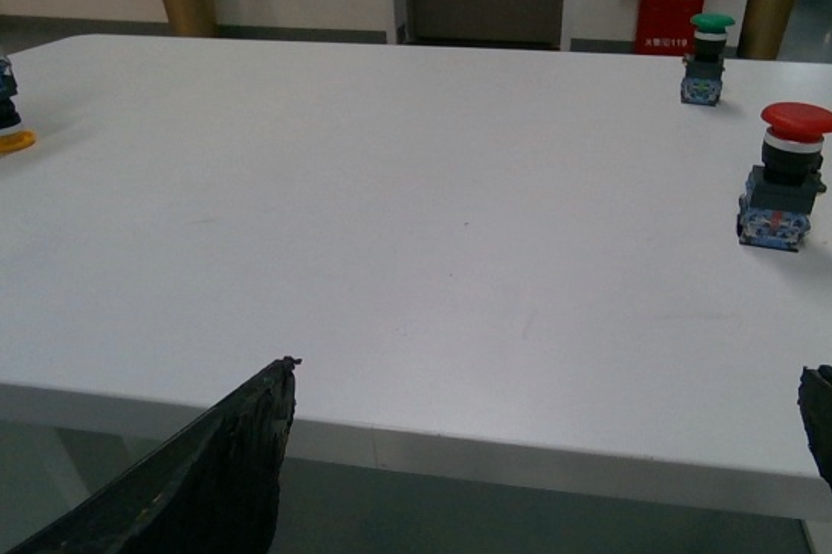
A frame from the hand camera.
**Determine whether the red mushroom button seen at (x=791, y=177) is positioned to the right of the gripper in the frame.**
yes

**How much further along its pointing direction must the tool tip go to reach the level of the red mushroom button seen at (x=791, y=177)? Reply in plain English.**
The fingertips would come level with the red mushroom button seen at (x=791, y=177) after a forward move of 0.209 m.

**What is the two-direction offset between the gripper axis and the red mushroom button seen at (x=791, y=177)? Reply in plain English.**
The alignment correction needed for the red mushroom button seen at (x=791, y=177) in the gripper's own frame is 0.145 m to the right and 0.055 m down.

